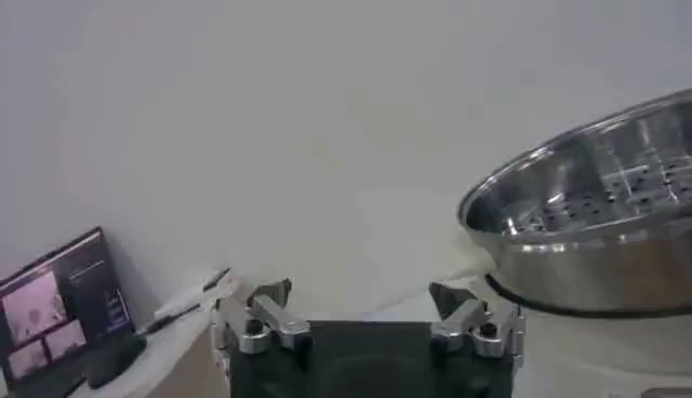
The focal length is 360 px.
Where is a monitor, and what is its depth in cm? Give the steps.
Location: (63, 308)
Endpoints: (33, 263), (77, 355)
Apparent size = √((77 − 33)² + (355 − 263)²) = 102 px
True size ≈ 24.7 cm
Distance from the camera = focal length × true size / apparent size = 360 × 24.7 / 102 = 87.2 cm
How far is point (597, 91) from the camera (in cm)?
63.0
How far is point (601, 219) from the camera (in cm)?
39.0
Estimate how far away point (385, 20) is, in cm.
65.5
